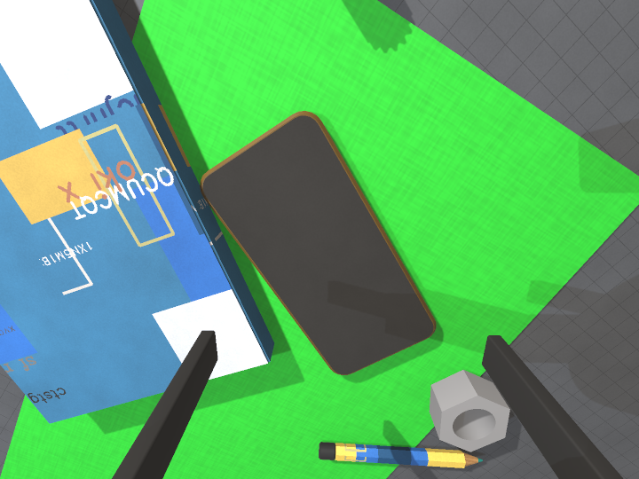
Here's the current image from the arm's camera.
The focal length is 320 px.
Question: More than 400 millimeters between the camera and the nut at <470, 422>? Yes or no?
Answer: No.

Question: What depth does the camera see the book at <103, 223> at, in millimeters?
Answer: About 153 millimeters.

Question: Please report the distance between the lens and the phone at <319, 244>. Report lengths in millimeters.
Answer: About 164 millimeters.

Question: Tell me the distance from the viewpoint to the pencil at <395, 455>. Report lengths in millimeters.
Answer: About 214 millimeters.

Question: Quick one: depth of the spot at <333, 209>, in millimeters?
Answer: About 158 millimeters.

